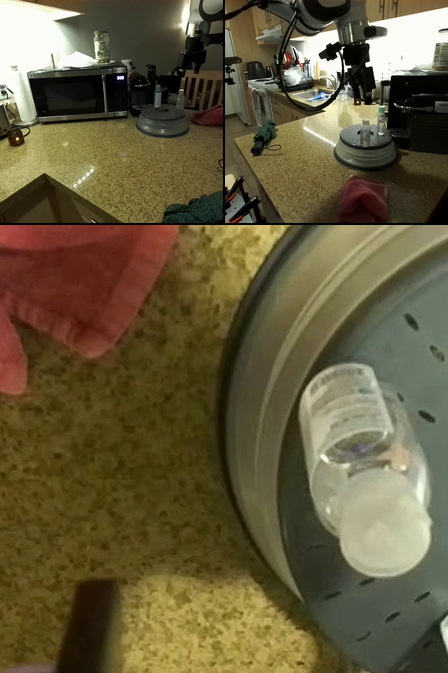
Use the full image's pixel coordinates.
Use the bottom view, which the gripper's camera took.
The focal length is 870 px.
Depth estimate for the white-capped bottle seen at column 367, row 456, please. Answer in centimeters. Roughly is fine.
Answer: 25
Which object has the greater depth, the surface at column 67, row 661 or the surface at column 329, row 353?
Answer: surface at column 329, row 353
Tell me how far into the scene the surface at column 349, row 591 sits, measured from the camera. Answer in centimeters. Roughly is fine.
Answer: 35
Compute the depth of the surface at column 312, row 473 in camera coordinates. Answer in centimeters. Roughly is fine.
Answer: 26
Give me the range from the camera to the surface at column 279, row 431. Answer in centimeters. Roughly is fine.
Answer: 34
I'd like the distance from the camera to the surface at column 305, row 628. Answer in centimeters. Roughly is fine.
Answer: 46
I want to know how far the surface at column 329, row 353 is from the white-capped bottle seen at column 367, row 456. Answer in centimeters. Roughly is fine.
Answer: 8
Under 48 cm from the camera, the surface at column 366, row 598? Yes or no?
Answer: Yes
